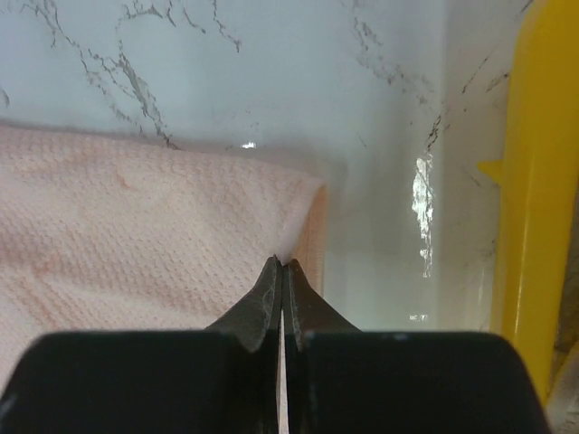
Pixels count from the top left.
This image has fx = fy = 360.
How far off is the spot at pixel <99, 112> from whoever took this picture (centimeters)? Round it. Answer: 17 cm.
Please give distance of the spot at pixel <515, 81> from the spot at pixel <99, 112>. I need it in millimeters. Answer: 167 mm.
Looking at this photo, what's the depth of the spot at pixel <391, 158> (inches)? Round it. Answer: 6 in.
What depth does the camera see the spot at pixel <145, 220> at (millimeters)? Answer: 171 mm.
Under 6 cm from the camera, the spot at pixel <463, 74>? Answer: No.
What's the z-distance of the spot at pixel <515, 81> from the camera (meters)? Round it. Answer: 0.08 m.
